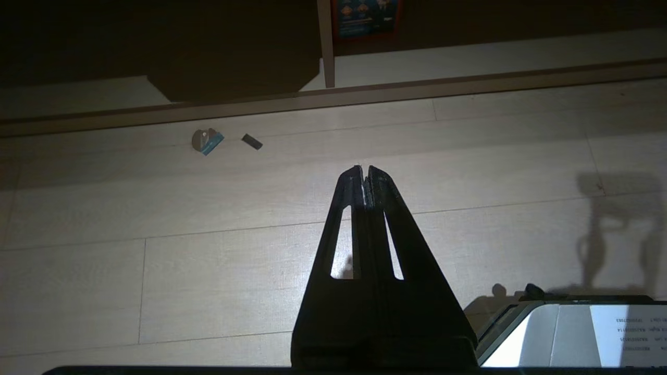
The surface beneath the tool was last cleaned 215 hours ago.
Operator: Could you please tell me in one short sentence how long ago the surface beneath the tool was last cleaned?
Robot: It was last cleaned 215 hours ago.
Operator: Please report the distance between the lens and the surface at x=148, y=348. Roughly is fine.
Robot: Somewhere near 62 centimeters.
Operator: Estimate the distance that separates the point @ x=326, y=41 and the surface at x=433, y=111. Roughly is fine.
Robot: About 30 centimeters, straight-line.
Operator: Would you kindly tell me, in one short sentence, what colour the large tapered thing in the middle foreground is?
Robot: It is black.
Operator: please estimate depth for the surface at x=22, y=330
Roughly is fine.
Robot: It's roughly 64 centimeters from the lens.
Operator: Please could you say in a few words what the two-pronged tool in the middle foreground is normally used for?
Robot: Grasping and picking up objects
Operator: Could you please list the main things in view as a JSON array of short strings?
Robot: ["gripper", "plank floor", "wooden frame", "small flat rectangular piece", "small shiny item", "device with printed label", "shadows"]
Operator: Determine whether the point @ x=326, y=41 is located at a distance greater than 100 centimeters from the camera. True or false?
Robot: false
